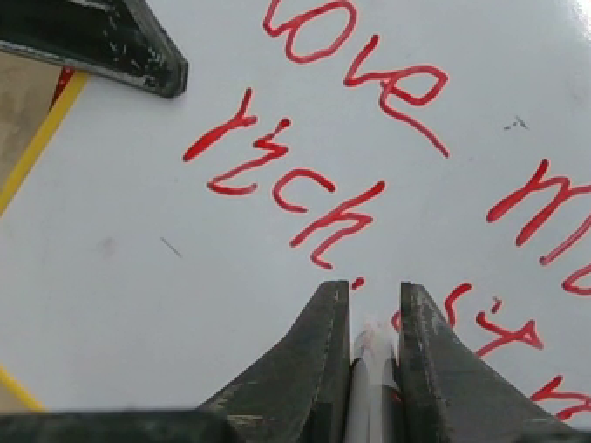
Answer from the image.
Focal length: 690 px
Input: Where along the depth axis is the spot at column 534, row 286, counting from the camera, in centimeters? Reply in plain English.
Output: In camera coordinates, the spot at column 534, row 286 has a depth of 22.9 centimeters.
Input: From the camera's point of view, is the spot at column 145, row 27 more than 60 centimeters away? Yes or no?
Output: No
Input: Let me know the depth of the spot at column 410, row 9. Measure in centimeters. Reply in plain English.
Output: Measured from the camera, the spot at column 410, row 9 is 22.6 centimeters away.
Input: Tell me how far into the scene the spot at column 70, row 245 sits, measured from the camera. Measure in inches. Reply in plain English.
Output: The depth of the spot at column 70, row 245 is 11.3 inches.
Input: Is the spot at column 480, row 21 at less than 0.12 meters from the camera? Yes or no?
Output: No
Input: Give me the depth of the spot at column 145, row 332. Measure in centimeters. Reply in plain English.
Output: From the lens, the spot at column 145, row 332 is about 28.4 centimeters away.
